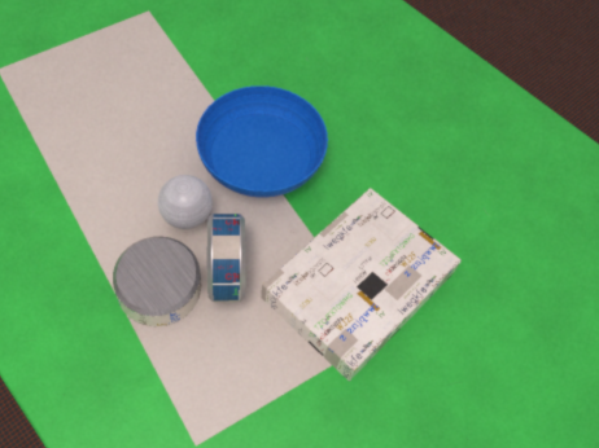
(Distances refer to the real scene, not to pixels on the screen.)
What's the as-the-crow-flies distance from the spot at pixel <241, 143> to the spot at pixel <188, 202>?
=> 12.8 centimetres
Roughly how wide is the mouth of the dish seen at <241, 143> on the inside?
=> 14.0 centimetres
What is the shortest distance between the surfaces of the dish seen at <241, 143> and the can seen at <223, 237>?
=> 3.8 centimetres
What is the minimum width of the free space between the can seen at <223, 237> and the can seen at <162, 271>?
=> 0.8 centimetres
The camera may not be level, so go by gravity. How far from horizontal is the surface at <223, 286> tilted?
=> 67 degrees
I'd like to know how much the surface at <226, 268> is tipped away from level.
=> 41 degrees
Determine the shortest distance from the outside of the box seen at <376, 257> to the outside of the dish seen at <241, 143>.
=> 5.2 centimetres
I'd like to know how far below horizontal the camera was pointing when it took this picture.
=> 60 degrees
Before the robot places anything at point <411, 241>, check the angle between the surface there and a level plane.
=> 0 degrees
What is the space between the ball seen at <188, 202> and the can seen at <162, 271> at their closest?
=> 1.7 centimetres
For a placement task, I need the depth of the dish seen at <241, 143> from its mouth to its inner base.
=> 3.3 centimetres
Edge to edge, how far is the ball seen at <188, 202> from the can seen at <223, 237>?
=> 1.4 centimetres
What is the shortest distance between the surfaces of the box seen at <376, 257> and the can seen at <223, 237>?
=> 1.7 centimetres
